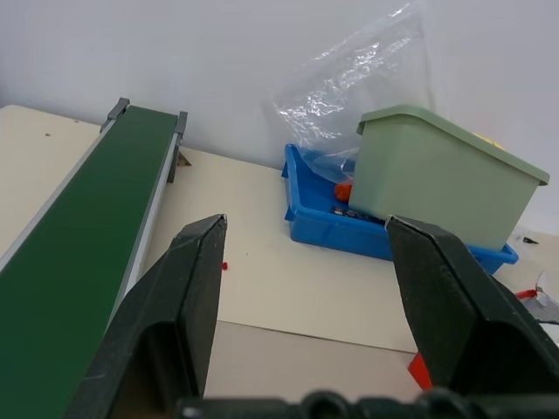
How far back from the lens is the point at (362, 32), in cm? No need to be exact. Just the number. 57
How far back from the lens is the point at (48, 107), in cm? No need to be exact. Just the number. 62
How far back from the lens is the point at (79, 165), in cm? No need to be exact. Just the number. 38
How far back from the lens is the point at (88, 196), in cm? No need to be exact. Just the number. 34
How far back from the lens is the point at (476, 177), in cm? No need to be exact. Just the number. 49
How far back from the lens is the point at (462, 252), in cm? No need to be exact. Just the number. 7
